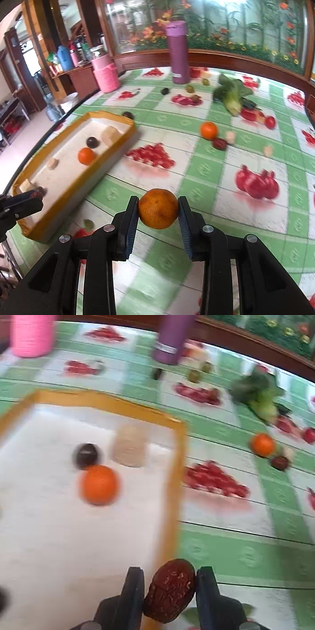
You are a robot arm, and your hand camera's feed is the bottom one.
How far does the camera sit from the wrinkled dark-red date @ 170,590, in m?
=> 0.10 m.
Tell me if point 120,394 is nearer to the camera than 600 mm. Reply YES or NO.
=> YES.
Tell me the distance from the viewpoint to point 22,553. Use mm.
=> 192 mm.
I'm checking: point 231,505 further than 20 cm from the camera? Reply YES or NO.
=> YES.
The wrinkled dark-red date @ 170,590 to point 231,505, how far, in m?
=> 0.20 m.
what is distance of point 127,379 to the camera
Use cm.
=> 44 cm.
